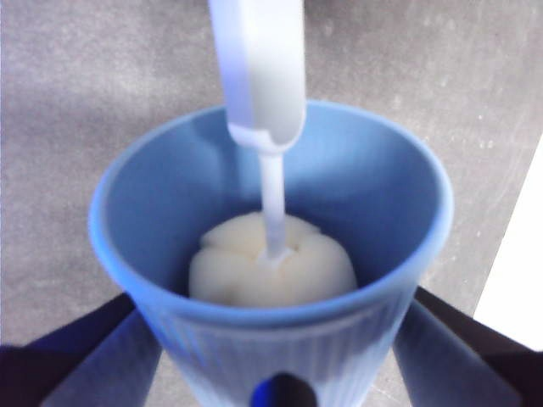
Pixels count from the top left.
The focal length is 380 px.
Q1. Of the two, the spot at <125, 31> and the spot at <462, 28>, which is closest to the camera?
A1. The spot at <125, 31>

Q2. depth of the spot at <138, 266>
A2. About 9.3cm

Q3. Compute the depth of the spot at <19, 124> in camera coordinates.
A3. About 15.7cm

